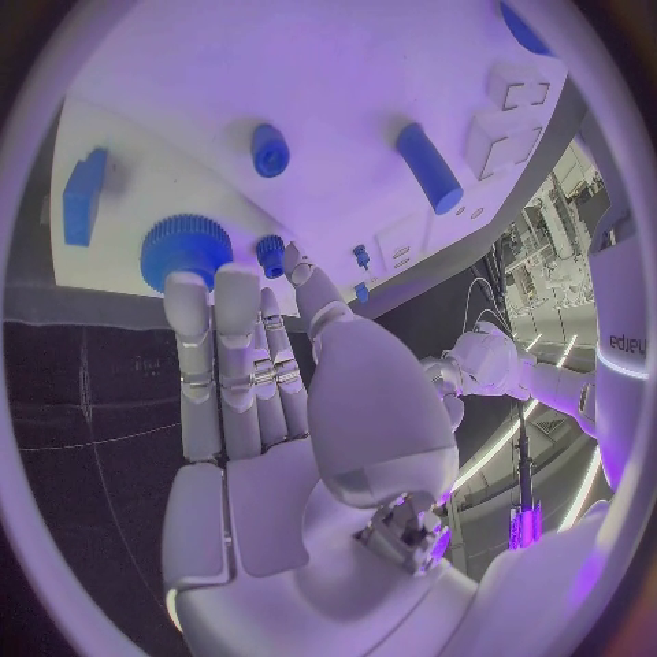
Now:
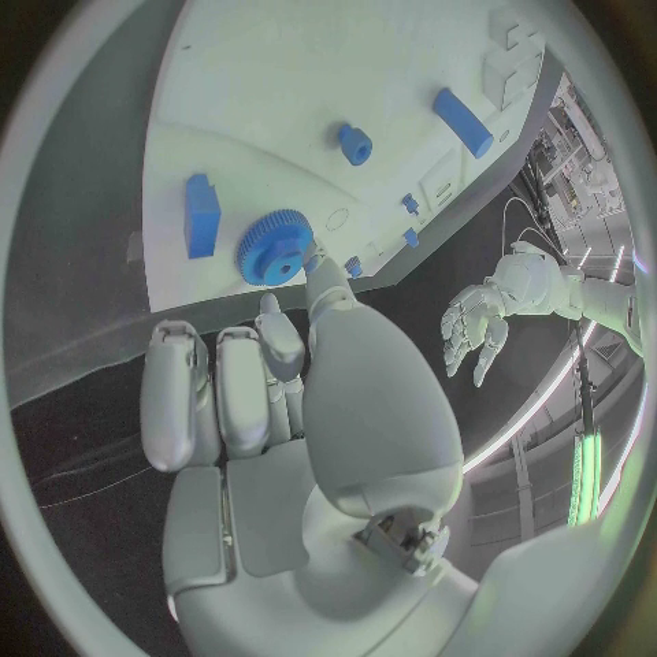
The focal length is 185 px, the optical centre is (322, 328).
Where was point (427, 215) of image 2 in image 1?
[381, 274]
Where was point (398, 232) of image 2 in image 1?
[348, 283]
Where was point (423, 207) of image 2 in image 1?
[377, 264]
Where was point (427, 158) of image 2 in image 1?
[387, 210]
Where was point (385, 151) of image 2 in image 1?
[326, 179]
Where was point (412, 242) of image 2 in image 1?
[362, 298]
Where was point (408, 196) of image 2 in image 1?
[360, 247]
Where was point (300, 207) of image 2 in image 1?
[219, 219]
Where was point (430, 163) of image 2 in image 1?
[390, 218]
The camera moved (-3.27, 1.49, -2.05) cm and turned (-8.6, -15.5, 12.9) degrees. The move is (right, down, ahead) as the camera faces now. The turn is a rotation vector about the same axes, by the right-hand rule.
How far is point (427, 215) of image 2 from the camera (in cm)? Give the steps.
Same point in image 1: (381, 274)
Lens distortion: too large to triangulate
Depth ≈ 26.7 cm
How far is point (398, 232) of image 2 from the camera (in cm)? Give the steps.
Same point in image 1: (348, 283)
Lens distortion: too large to triangulate
Depth ≈ 26.4 cm
